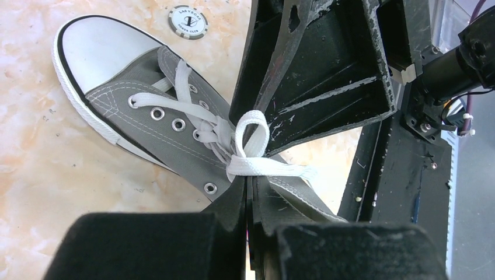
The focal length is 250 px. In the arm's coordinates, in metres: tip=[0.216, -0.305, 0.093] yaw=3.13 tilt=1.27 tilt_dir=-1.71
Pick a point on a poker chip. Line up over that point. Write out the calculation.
Poker chip: at (187, 23)
Spot straight below the gripper: (218, 193)
Error right in the picture ≈ -0.043 m
Error up in the picture ≈ 0.169 m
Picture right, in the arm's axes = (cos(yaw), sin(yaw)) = (cos(3.13), sin(3.13)) = (-1.000, 0.012)
Picture up, in the arm's axes = (-sin(yaw), cos(yaw)) = (-0.012, -1.000)
Move = error right × picture right + error up × picture up = -0.043 × (-1.000, 0.012) + 0.169 × (-0.012, -1.000) = (0.041, -0.170) m
Target = tip + move = (0.216, -0.305) + (0.041, -0.170) = (0.257, -0.475) m
Length of the move = √(0.041² + (-0.170)²) = 0.175 m
Lined up to begin with (within 0.02 m)? 0.175 ≥ 0.02, so no
